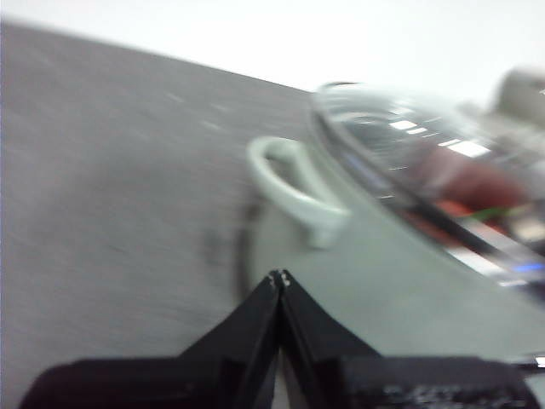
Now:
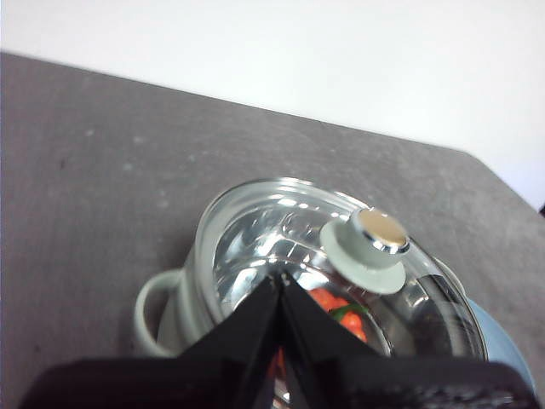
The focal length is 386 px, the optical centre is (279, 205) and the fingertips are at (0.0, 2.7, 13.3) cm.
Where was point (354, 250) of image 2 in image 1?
[517, 109]
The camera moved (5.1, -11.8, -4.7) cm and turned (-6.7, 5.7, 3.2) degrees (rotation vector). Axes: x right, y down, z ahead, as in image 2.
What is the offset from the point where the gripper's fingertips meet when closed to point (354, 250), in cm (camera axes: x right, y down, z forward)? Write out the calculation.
Match in image 1: (517, 109)
Lens distortion: small
Corrected for the turn = (517, 109) rotated by (6.7, -5.7, -3.2) degrees = (468, 54)
Shift in y = 54 - 250 = -196 px
Pixels from centre = 54 - 205 = -151 px
Depth = (focal length × move down - pixels from centre × move ahead) / shift = (386 × (-11.8) - (-151) × (-4.7)) / (-196) = (-4554.8 - 709.7) / (-196) = -5264.5 / (-196) = 26.9 cm
Right of the camera = (x - centre x) × depth / focal length = (354 - 279) × 26.9 / 386 = 5.2 cm
Down from the camera = (y - centre y) × depth / focal length = (250 - 205) × 26.9 / 386 = 3.1 cm
From the fingertips = (right, down, depth) - fingertips = (5.2, 3.1, 26.9) - (0.0, 2.7, 13.3) = (5.2, 0.4, 13.6) cm
Would the fingertips close on that exact spot? no
